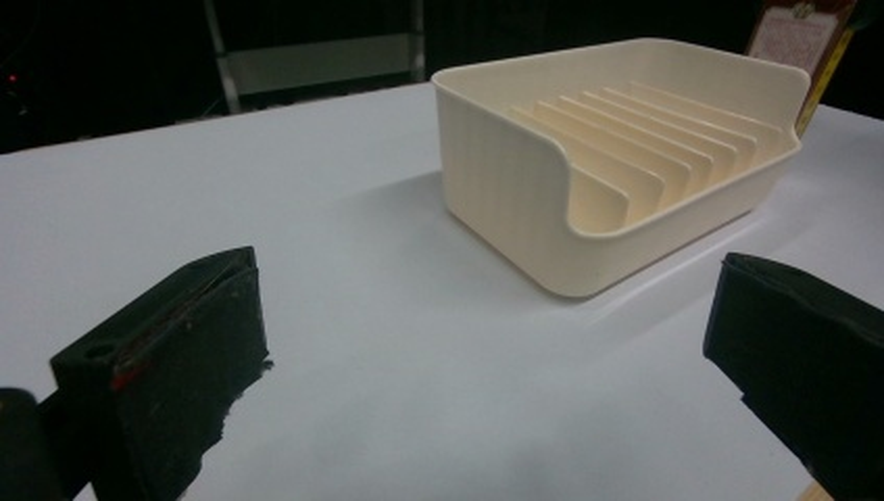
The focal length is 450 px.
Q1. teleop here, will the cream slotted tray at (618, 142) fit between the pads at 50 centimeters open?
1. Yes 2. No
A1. 1. Yes

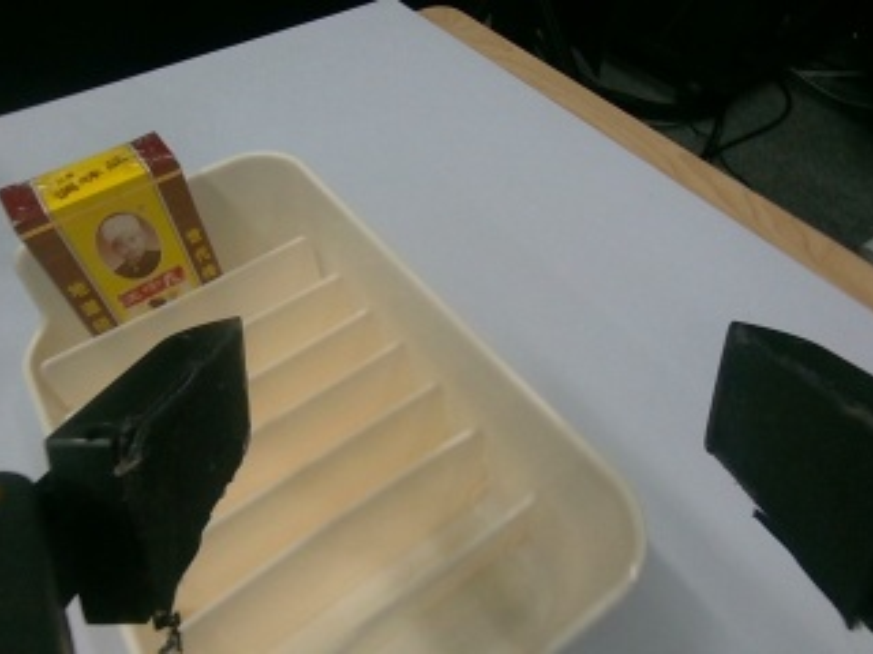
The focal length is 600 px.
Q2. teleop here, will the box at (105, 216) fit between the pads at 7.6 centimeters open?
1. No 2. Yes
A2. 2. Yes

